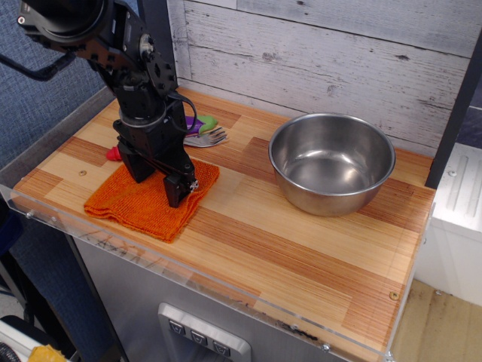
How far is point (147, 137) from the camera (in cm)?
39.1
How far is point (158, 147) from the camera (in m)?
0.41
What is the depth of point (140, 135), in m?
0.40
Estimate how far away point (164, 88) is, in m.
0.37
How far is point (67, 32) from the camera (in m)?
0.27
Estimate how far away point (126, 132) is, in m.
0.44
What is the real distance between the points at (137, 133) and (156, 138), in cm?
1.7
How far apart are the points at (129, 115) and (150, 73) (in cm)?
5.3
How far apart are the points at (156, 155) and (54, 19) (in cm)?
16.4
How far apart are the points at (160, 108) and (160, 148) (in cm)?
3.9
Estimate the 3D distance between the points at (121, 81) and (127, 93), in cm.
1.0
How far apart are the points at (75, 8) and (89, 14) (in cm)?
1.4
